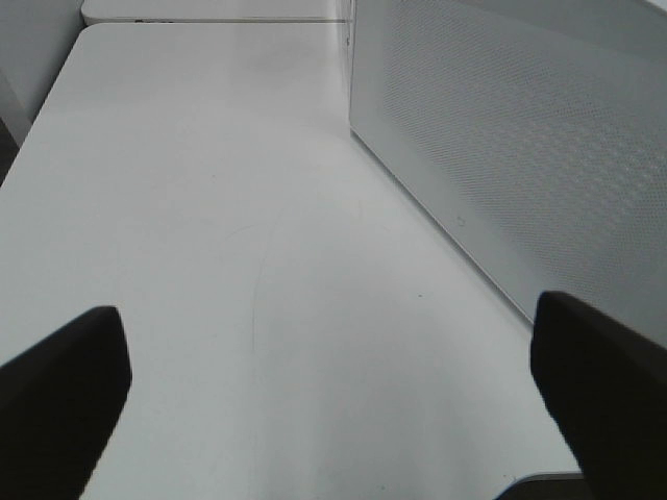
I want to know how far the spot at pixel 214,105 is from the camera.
587 mm.

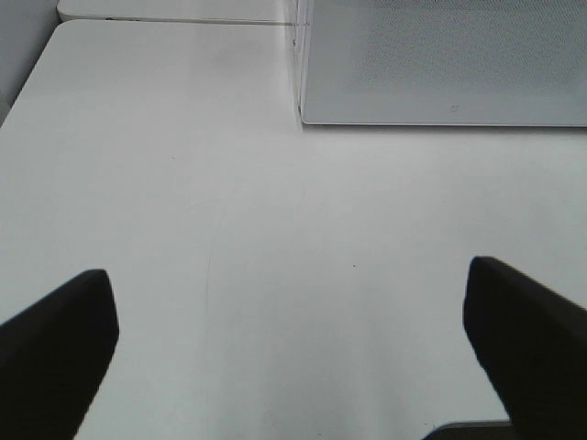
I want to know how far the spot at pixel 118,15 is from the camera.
708 mm.

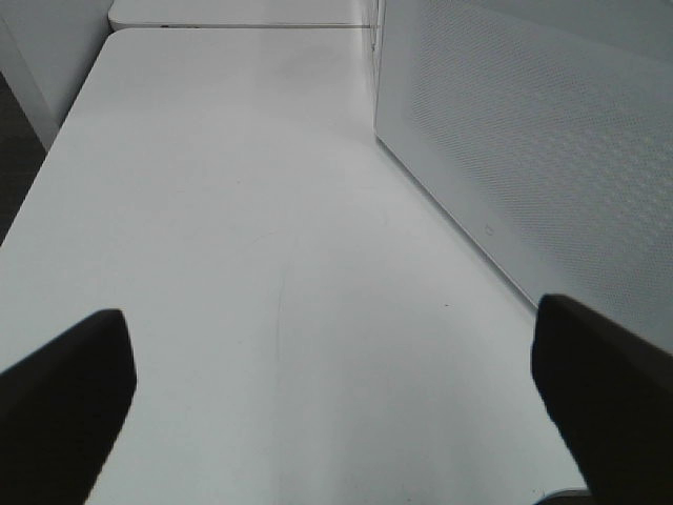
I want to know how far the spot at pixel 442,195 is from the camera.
470 mm.

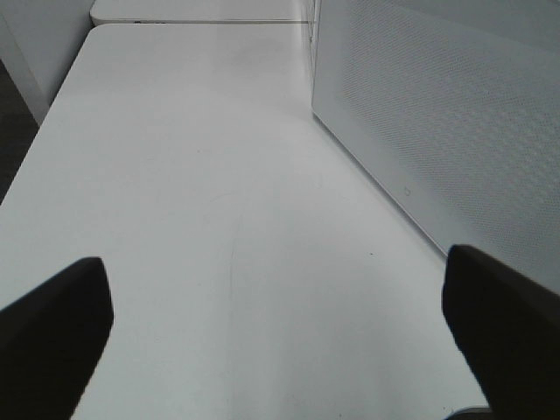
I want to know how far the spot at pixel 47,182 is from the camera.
476 mm.

